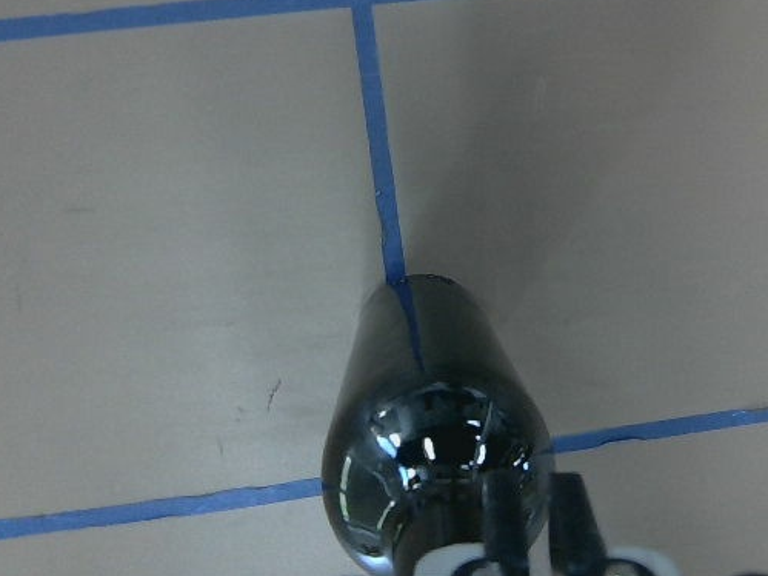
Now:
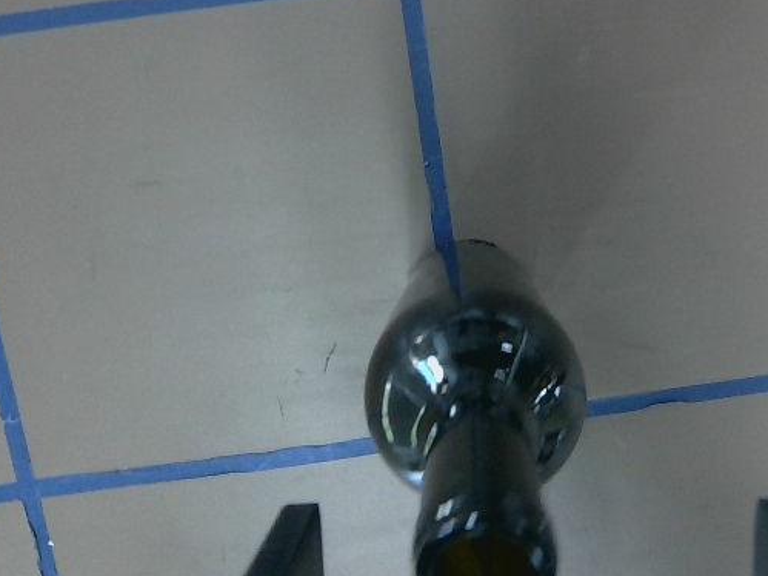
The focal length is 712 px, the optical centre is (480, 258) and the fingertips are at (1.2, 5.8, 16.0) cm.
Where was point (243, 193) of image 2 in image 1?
[183, 221]
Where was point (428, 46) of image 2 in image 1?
[381, 74]
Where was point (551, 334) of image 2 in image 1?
[516, 401]
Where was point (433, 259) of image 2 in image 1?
[386, 296]
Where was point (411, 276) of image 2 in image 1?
[363, 313]
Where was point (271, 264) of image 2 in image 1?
[212, 296]
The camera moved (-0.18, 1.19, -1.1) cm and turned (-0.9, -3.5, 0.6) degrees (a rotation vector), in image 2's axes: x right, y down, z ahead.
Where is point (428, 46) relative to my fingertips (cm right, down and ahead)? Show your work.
Match in image 1: (381, 74)
Lens distortion: small
With the camera's turn undone = (381, 74) rotated by (0.9, 3.5, -0.6) degrees = (423, 64)
Shift in y = 64 − 46 = 18 px
Pixels from centre = 64 − 258 = -194 px
Depth = (focal length × move down − pixels from centre × move ahead) / shift = (712 × 1.19 − (-194) × (-1.1)) / 18 = (847.28 − 213.4) / 18 = 633.88 / 18 = 35.2 cm
Right of the camera = (x − centre x) × depth / focal length = (428 − 480) × 35.2 / 712 = -2.6 cm
Down from the camera = (y − centre y) × depth / focal length = (46 − 258) × 35.2 / 712 = -10.5 cm
From the fingertips = (right, down, depth) − fingertips = (-2.6, -10.5, 35.2) − (1.2, 5.8, 16.0) = (-3.8, -16.3, 19.2) cm
If I closed now, would that point be between the fingertips? no
